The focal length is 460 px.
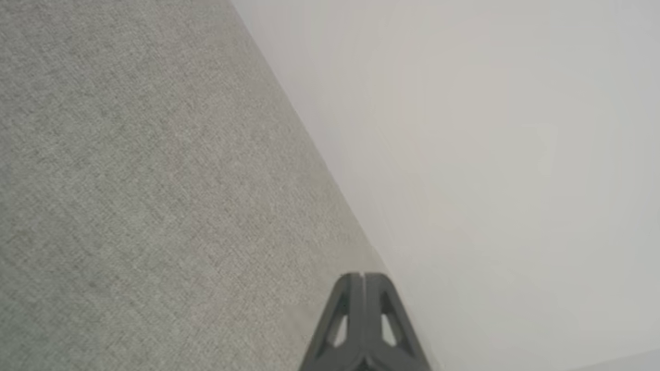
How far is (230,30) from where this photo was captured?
368 mm

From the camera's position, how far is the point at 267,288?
268 mm

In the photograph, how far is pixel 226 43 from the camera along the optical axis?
350 millimetres

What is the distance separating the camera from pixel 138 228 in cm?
20.7

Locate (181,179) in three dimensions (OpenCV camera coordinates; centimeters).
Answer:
(-7.6, -0.3, 24.2)

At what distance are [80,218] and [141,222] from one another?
28mm

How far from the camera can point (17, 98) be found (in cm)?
18.1

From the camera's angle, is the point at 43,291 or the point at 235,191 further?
the point at 235,191

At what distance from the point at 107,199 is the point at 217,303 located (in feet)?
0.235

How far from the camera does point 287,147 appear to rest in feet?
1.218

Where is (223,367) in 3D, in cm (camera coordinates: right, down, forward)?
(-5.1, 8.8, 21.9)

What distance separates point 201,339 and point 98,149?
96 mm

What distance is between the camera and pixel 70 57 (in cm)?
21.1

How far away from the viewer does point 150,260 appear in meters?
0.206

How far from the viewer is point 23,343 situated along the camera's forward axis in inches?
6.04

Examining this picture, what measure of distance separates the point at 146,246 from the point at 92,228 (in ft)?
0.084

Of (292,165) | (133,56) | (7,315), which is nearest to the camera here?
(7,315)

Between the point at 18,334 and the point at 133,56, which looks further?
the point at 133,56

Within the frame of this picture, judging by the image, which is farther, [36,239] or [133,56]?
[133,56]

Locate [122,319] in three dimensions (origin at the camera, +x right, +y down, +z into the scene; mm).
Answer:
(-83, 54, 185)

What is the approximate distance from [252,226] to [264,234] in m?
0.011

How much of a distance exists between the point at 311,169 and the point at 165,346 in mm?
223

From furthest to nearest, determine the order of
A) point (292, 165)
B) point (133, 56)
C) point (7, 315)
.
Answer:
point (292, 165), point (133, 56), point (7, 315)
